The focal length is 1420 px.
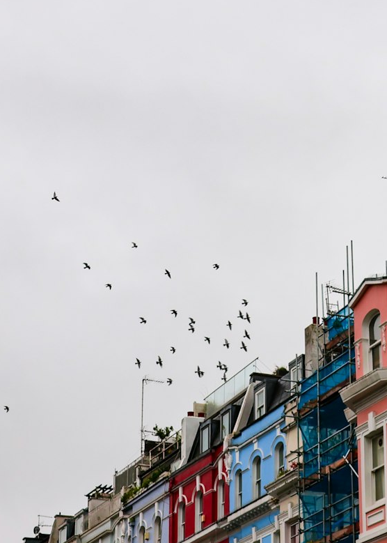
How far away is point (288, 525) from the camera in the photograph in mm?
47019

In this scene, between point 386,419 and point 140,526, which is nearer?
point 386,419

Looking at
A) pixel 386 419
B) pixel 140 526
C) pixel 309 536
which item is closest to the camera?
pixel 386 419

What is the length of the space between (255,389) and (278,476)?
18.9 ft

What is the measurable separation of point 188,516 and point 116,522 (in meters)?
8.92

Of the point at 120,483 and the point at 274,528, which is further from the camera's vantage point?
the point at 120,483

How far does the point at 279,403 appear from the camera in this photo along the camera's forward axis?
161 ft

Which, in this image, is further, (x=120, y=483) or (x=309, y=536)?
(x=120, y=483)

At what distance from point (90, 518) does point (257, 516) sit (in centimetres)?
2165

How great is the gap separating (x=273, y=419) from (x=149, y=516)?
13.7 meters

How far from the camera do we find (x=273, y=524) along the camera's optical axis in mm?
48240

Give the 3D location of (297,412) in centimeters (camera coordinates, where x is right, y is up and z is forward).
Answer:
(336, -454, 4578)

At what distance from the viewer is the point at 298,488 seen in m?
45.1

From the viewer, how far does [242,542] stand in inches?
1999

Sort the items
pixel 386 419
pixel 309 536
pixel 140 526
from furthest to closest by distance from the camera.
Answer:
pixel 140 526 → pixel 309 536 → pixel 386 419

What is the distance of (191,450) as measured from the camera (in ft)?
192

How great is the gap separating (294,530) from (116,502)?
20921 mm

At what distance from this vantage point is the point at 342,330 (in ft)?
151

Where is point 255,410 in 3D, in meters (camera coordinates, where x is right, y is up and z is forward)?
(2.31, -5.17, 52.75)

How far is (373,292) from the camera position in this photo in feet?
130

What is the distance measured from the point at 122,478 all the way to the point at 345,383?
91.6 feet

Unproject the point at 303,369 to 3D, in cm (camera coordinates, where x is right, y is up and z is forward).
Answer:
(368, -329, 4762)

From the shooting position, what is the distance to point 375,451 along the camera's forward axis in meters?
39.0
